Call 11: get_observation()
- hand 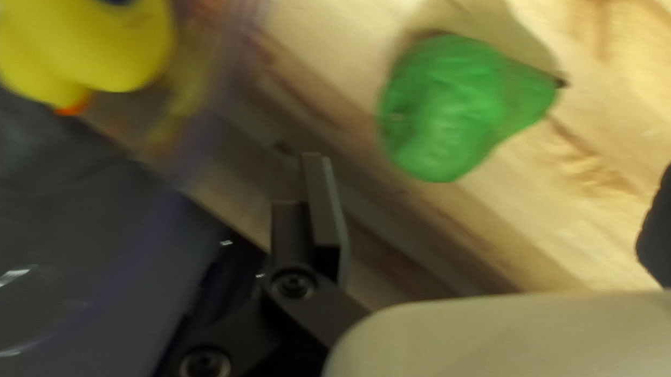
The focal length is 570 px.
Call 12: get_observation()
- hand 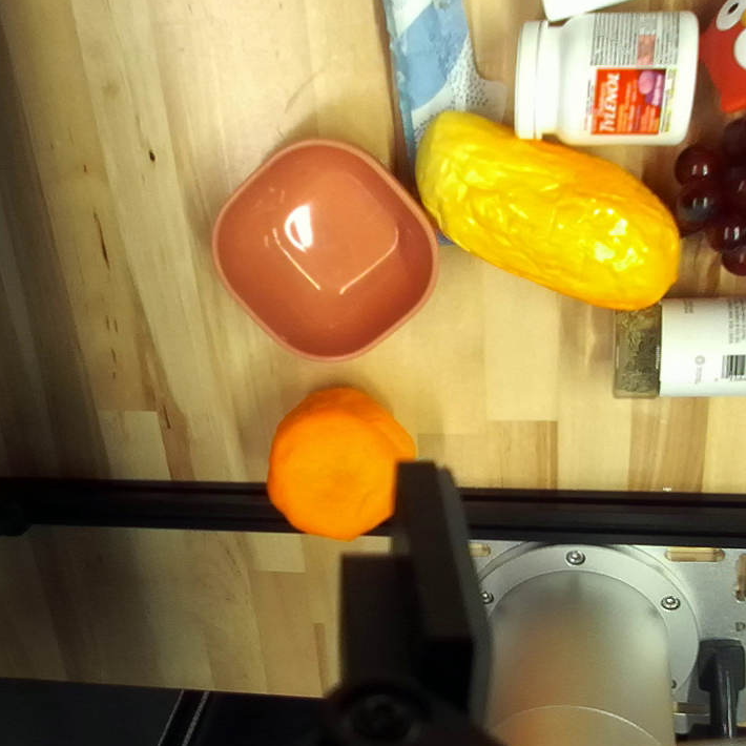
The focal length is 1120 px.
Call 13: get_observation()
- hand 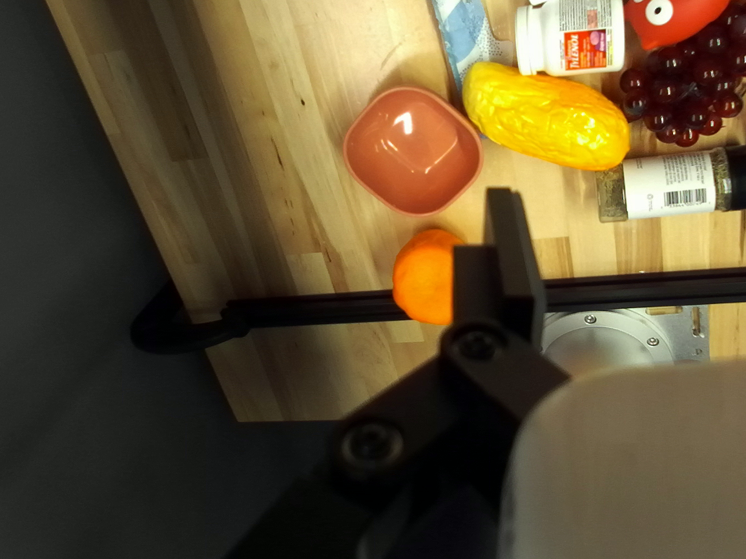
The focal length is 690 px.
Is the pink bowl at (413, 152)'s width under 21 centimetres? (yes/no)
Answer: yes
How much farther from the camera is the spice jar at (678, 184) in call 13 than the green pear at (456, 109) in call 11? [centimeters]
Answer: 20.2 centimetres
